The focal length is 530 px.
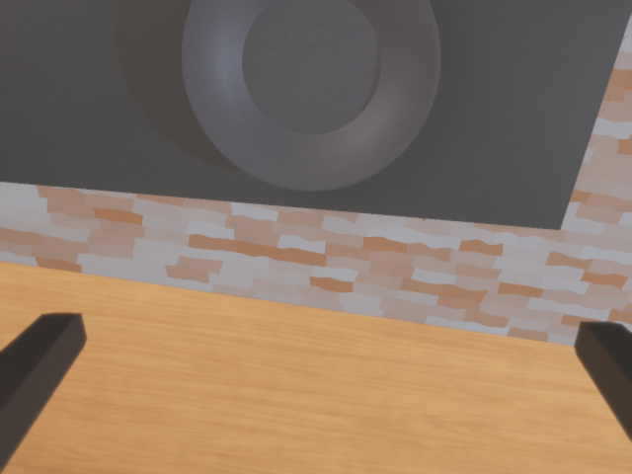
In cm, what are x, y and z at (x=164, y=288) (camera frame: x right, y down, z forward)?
(-40.4, 13.8, 141.3)

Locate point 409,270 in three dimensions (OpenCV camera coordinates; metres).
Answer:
(0.079, 0.028, 0.447)

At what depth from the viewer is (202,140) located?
1.309 feet

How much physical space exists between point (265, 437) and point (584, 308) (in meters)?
1.378

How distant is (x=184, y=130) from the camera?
39.6cm

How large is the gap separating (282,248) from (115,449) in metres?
1.545

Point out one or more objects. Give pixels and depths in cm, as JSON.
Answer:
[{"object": "plate", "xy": [311, 84], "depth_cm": 37.5}]

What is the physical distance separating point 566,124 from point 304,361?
1.229 meters

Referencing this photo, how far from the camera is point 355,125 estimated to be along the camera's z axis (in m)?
0.386

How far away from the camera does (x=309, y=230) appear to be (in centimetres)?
43.2

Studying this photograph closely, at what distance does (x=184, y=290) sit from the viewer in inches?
55.69

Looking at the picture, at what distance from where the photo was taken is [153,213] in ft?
1.403

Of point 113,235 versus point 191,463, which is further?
point 191,463

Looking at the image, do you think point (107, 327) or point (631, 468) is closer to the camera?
point (107, 327)

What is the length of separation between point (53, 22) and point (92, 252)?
0.180m

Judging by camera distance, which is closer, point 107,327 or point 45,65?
point 45,65

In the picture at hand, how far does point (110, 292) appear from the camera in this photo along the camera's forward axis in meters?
1.422

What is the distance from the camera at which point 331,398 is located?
157.6 centimetres
